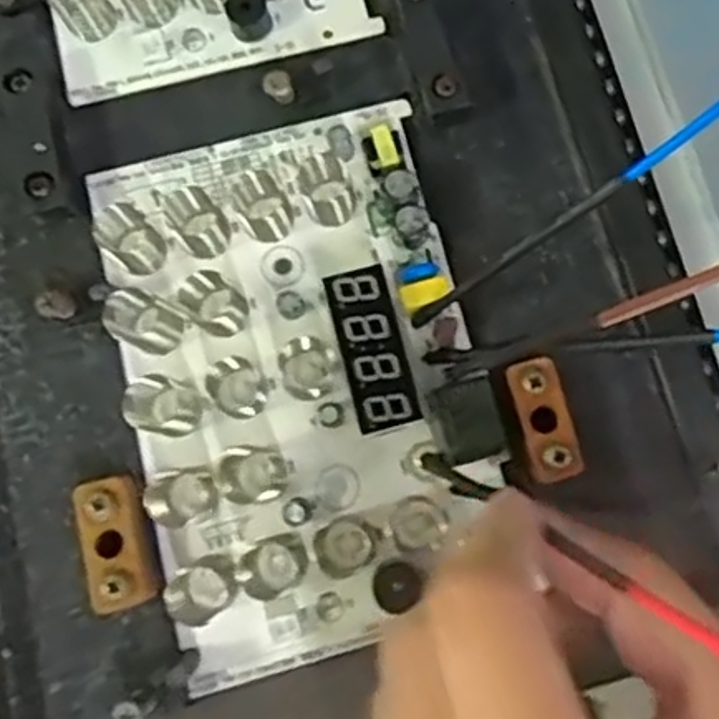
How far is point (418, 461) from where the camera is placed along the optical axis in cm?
24.7

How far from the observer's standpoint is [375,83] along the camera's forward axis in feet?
0.84

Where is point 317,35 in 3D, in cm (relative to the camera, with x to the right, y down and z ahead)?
(-1.2, -9.4, 26.1)

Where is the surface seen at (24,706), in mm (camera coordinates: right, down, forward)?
(-80, 81, 245)

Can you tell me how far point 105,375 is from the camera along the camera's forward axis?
0.25 meters

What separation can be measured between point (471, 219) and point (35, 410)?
12.4cm

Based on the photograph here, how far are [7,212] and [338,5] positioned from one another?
108mm

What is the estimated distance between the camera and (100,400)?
9.90 inches

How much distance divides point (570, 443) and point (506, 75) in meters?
0.10

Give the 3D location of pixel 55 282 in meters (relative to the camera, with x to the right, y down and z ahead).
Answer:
(-0.081, -0.022, 0.256)

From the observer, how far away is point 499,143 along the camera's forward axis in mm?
254

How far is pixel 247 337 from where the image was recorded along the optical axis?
25.2cm

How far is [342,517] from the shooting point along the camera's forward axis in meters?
0.25

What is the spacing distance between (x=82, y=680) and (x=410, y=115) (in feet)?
0.55

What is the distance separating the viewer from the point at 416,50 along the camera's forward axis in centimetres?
25.4

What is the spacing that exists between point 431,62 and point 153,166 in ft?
0.27

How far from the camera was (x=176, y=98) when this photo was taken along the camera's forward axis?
26.1cm

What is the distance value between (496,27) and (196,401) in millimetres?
134
